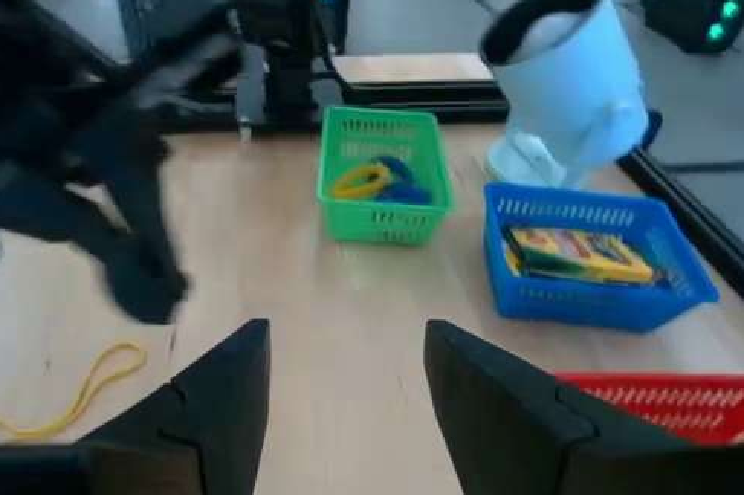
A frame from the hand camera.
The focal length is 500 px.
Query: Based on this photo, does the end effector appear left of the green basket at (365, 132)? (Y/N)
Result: Y
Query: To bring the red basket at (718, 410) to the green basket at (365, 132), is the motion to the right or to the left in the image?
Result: Left
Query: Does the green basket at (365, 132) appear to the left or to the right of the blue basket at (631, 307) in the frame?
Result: Left
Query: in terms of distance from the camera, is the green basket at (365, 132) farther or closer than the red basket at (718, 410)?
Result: Farther
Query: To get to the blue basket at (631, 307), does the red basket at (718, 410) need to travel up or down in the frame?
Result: Up
